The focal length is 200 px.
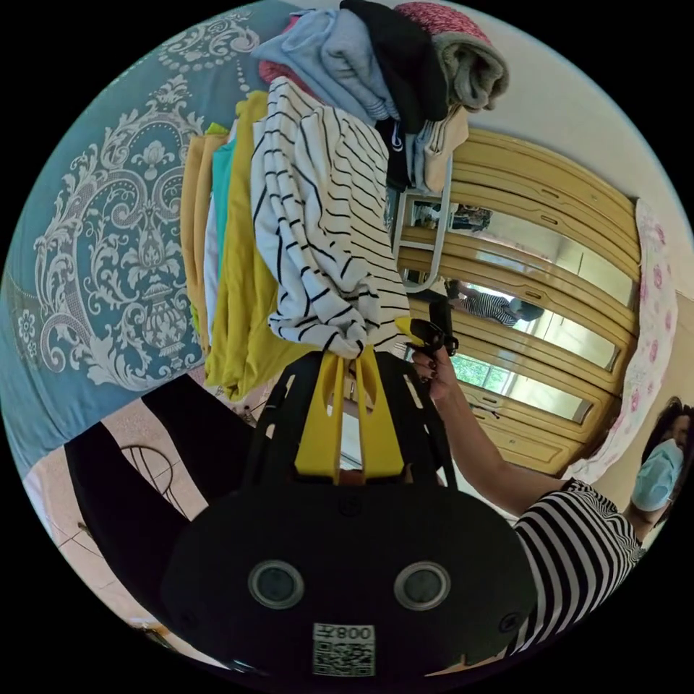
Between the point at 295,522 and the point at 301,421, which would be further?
the point at 301,421

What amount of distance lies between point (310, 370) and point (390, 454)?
56 millimetres

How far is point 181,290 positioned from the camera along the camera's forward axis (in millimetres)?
239

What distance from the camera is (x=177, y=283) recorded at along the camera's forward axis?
0.753ft

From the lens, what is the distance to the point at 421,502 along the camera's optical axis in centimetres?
4.6

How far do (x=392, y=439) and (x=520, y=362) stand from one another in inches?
49.13

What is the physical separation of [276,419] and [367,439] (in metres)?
0.037

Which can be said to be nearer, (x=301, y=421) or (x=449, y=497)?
(x=449, y=497)

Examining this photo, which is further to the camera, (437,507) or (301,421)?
(301,421)

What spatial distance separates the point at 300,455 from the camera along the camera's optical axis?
2.57 inches

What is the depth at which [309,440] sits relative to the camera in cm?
7.0

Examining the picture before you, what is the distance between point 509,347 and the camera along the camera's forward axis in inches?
35.84

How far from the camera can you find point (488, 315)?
3.183ft

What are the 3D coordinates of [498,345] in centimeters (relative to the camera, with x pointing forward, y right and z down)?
(93.8, 81.4, -3.8)

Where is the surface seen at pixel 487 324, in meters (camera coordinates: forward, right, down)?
(0.940, 0.741, -0.150)

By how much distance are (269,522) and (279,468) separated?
0.066ft

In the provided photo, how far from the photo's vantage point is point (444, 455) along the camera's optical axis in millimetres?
66

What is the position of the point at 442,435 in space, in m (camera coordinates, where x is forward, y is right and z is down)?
(0.072, 0.037, 0.033)

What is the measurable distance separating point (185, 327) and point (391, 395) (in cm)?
34.6

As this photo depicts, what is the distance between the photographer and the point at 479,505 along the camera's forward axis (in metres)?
0.044
